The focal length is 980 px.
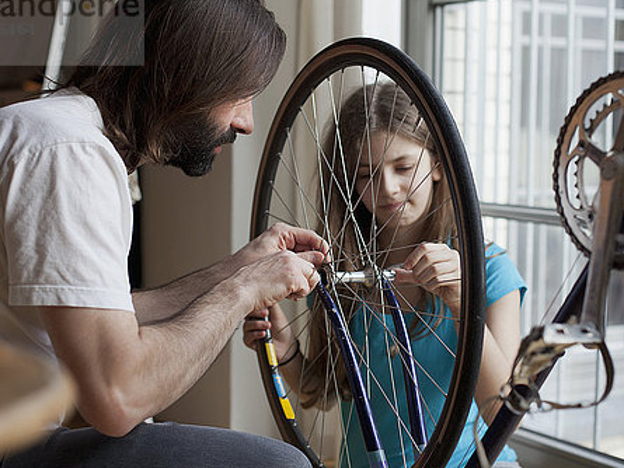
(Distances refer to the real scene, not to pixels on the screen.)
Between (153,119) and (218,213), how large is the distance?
1311 millimetres

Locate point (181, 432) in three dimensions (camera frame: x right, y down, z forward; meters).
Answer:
(-0.19, 0.29, 1.42)

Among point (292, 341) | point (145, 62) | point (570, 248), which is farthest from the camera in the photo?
point (570, 248)

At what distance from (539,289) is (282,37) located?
1220mm

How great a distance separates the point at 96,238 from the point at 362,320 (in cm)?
68

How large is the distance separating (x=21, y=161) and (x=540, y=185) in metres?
1.52

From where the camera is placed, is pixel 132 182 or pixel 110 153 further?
pixel 132 182

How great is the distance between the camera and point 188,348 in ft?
4.19

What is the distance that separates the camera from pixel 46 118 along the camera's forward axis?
1.26 meters

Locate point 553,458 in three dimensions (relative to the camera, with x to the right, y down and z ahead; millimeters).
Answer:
(584, 546, 2356)

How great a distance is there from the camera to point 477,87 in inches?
102

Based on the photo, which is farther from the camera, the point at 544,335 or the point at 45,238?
the point at 45,238

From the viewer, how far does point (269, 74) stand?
1.49 metres

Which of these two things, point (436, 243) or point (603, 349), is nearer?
point (603, 349)

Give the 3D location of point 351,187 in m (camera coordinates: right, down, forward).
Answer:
(0.07, -0.08, 1.71)

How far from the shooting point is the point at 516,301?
1.63 m

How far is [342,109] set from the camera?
175cm

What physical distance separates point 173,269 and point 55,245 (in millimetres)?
1847

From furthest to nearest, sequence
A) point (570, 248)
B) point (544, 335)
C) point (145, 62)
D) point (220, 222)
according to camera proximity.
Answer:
point (220, 222), point (570, 248), point (145, 62), point (544, 335)

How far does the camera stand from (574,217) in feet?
3.33

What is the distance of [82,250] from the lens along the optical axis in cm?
118

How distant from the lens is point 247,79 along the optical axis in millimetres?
1457

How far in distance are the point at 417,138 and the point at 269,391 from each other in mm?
537
